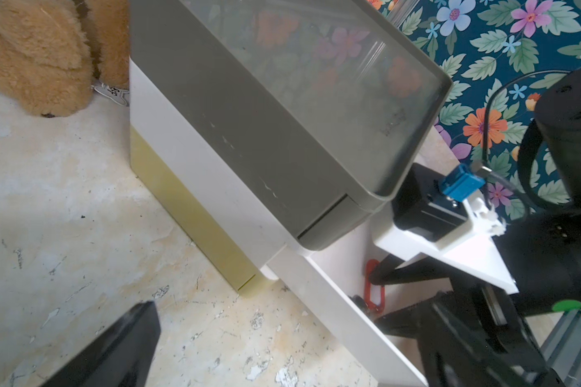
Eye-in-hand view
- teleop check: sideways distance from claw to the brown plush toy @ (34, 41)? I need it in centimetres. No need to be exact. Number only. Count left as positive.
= +22
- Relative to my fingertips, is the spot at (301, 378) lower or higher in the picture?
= lower
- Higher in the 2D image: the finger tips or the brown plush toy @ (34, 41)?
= the brown plush toy @ (34, 41)
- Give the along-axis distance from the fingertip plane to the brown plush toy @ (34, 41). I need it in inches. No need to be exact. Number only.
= 7
